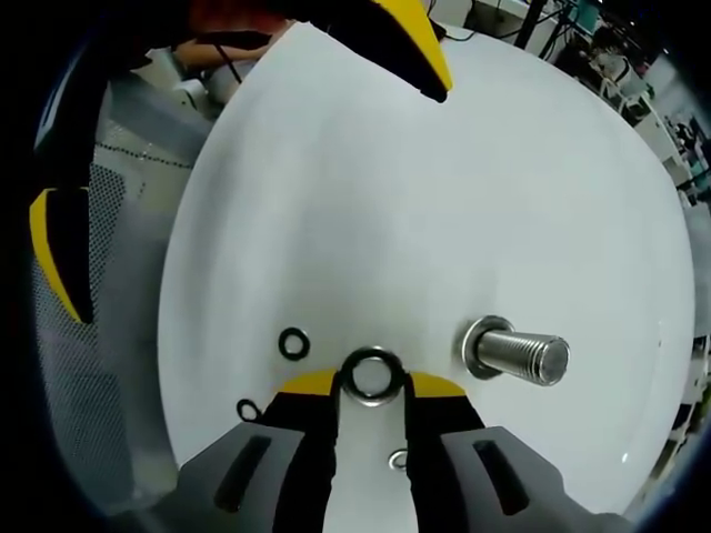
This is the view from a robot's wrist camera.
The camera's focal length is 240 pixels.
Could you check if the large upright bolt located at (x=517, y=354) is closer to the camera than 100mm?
yes
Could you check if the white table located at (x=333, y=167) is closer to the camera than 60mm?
no
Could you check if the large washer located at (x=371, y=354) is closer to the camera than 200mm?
yes
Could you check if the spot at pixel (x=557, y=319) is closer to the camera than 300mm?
yes
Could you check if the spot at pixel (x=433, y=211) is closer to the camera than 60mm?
no
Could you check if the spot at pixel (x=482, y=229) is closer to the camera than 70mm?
no
